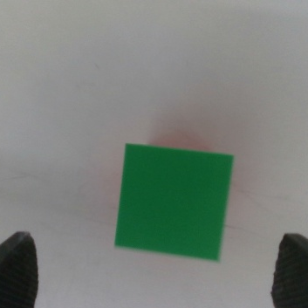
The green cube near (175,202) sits 2.6 in from the gripper's fingertips.
